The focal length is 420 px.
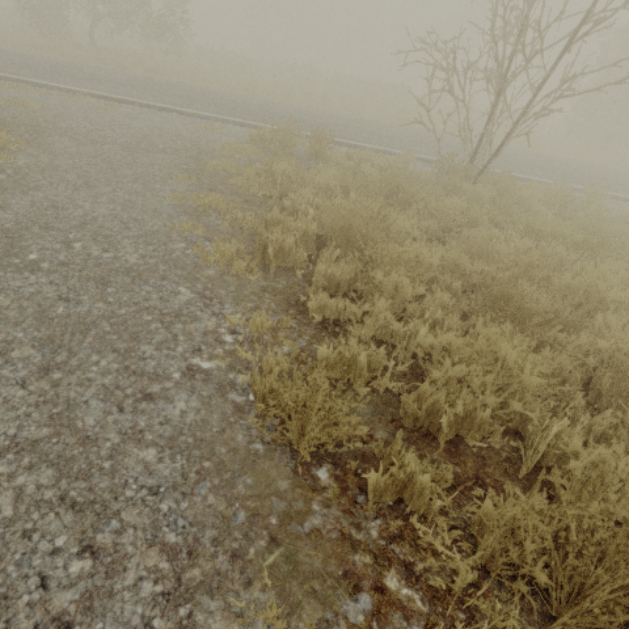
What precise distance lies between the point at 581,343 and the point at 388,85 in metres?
25.9

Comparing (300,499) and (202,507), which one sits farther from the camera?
(300,499)

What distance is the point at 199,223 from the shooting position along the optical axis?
17.9 ft

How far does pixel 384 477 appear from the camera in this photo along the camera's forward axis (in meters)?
2.51

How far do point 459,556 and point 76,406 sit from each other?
93.4 inches

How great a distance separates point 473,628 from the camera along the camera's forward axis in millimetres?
2174

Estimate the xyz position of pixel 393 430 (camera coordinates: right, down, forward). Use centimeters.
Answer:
(55, 80, 311)

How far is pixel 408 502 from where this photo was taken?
2626 millimetres

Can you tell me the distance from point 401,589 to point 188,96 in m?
14.0

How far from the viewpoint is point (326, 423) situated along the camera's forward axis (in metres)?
2.74

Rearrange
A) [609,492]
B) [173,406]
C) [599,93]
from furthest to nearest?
[599,93] → [173,406] → [609,492]

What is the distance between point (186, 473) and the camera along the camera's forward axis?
2.45 metres

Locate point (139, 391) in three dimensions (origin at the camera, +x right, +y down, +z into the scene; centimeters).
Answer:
(-121, 52, 287)

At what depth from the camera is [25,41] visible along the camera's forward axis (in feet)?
59.3

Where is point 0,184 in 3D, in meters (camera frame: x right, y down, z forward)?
(-4.24, -1.76, 5.22)

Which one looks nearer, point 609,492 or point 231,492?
point 609,492

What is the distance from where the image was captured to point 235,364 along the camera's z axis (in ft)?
10.8

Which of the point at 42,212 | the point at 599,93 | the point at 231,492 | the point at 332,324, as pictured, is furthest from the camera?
the point at 599,93

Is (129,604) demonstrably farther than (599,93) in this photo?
No

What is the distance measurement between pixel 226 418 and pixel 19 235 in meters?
3.31

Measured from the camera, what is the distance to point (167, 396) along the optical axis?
9.47 ft
